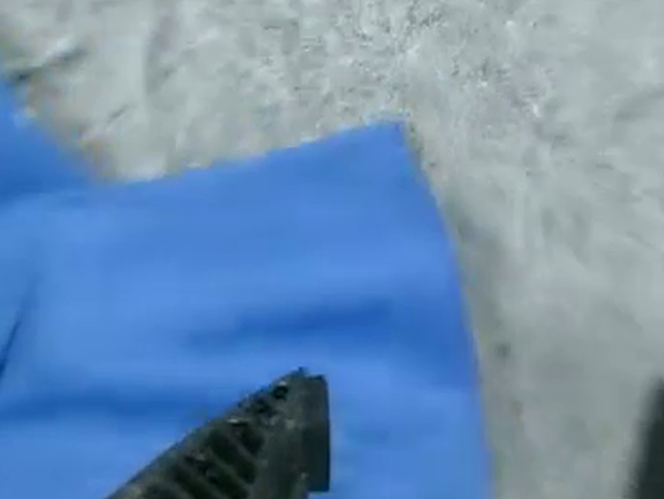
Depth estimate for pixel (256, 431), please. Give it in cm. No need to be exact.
Approximately 12 cm.

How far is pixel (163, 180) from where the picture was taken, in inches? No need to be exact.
Approximately 8 in.

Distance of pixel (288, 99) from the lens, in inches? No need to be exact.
Approximately 8 in.

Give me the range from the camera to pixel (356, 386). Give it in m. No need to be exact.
Approximately 0.19 m.

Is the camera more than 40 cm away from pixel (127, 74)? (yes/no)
No.

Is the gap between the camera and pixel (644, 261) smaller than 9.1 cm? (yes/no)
No.

